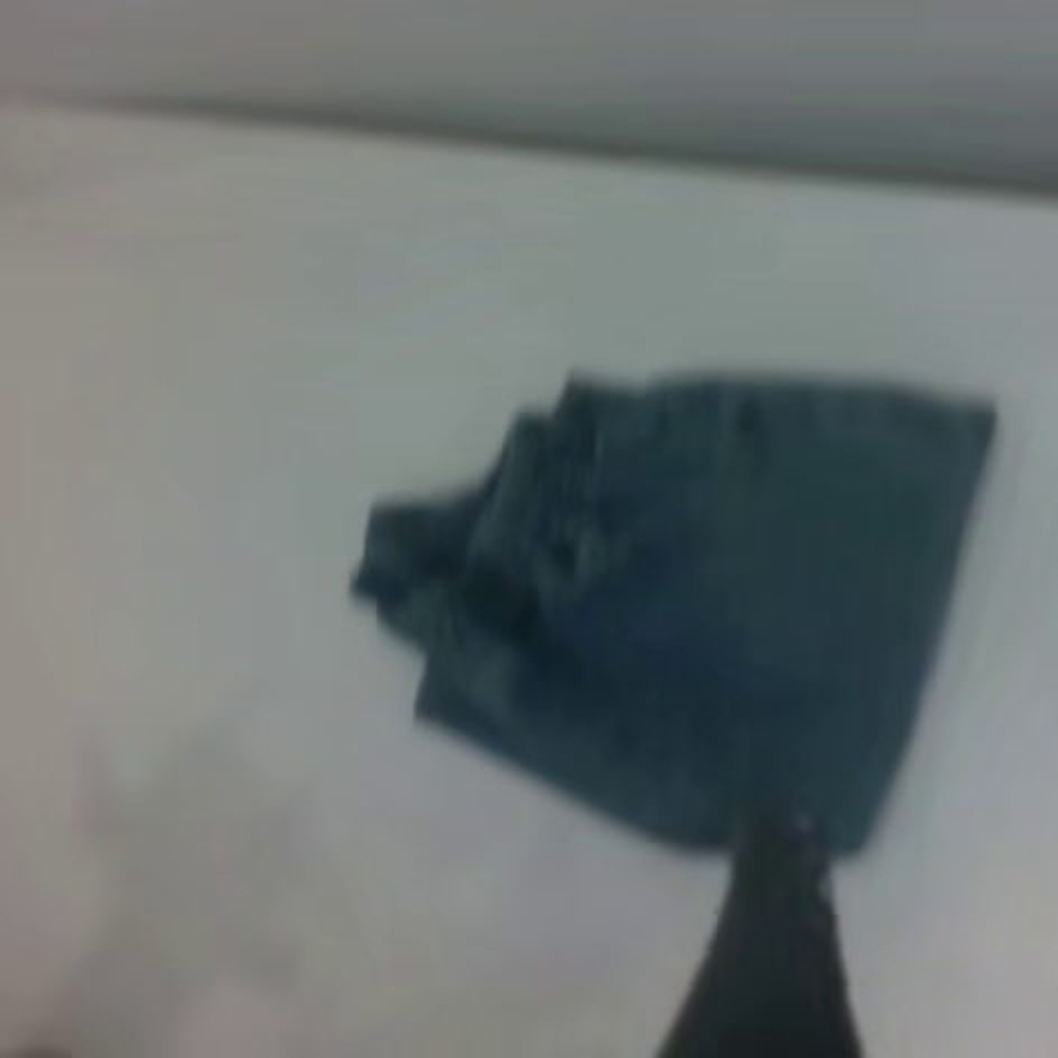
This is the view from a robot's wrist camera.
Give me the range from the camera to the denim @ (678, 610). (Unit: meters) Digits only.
0.666
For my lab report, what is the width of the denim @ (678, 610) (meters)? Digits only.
0.224
